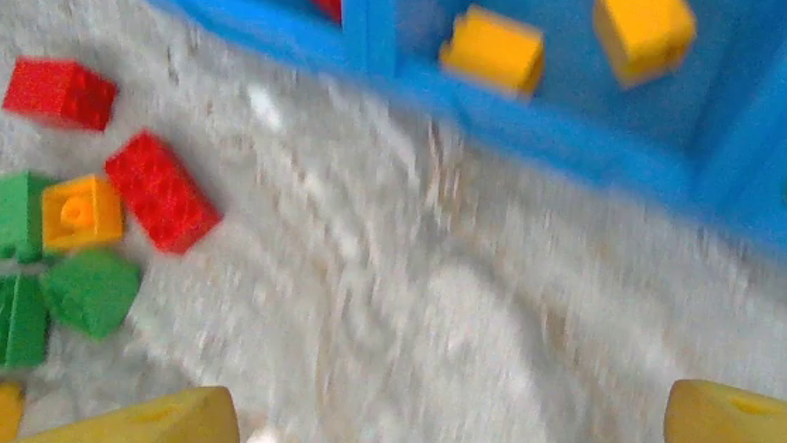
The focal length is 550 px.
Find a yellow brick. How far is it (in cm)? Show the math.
Pixel: (643, 14)
Endpoints: (599, 38), (684, 1)
Size in the image = sqrt((684 - 599)**2 + (38 - 1)**2) = 93 px
Actual size ~ 4.1 cm
Distance = focal length * actual size / size in the image = 550 * 4.1 / 93 = 24.2 cm
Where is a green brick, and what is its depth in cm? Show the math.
Pixel: (92, 287)
Endpoints: (69, 324), (107, 249)
Size in the image = sqrt((107 - 69)**2 + (324 - 249)**2) = 84 px
Actual size ~ 4.2 cm
Distance = focal length * actual size / size in the image = 550 * 4.2 / 84 = 27.5 cm
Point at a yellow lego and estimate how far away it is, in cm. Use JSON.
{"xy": [495, 50], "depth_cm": 25.4}
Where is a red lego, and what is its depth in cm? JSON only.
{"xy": [54, 92], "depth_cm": 29.5}
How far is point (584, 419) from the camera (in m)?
0.25
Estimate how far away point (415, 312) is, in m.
0.27
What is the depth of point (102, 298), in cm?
27.3
